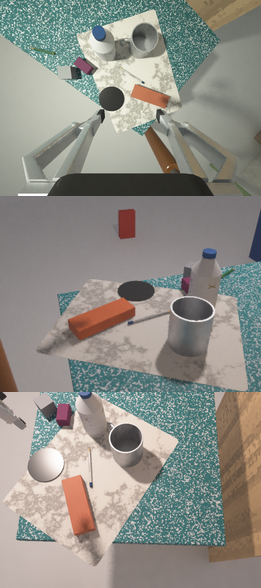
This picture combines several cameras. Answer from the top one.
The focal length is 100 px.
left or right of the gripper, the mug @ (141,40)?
right
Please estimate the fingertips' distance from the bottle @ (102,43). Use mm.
215 millimeters
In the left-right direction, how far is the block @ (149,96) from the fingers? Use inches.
3.1 inches to the right
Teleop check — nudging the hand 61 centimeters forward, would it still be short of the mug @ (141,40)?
no
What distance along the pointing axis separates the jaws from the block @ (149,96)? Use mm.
266 millimeters
